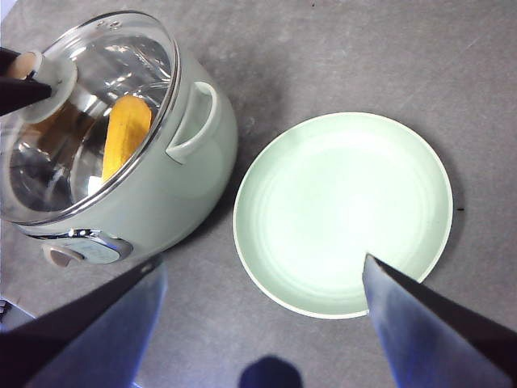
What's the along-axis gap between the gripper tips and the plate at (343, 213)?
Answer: 20.6 cm
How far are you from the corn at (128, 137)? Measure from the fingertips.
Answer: 30.9 cm
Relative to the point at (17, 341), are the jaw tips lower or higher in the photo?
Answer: higher
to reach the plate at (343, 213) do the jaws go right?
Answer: yes
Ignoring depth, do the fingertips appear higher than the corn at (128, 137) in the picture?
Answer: no
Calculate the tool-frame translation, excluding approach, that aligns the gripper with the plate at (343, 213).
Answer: right 7.7 cm / down 7.4 cm
